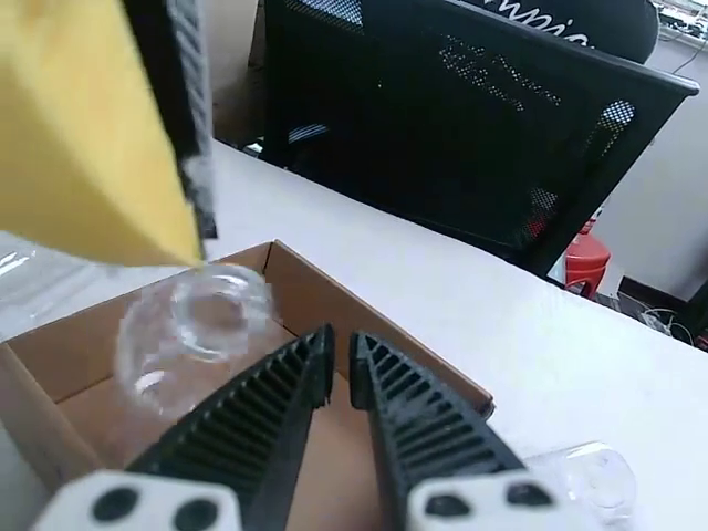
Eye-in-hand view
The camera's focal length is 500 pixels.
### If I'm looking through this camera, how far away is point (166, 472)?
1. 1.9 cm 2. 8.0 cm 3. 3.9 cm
2

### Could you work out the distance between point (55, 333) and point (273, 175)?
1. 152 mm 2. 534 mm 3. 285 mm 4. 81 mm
3

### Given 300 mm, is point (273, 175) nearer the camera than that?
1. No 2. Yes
1

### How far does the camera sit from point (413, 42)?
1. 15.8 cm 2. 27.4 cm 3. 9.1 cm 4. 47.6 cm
4

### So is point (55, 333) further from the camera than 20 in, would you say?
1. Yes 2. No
2

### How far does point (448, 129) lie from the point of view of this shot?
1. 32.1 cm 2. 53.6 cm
2

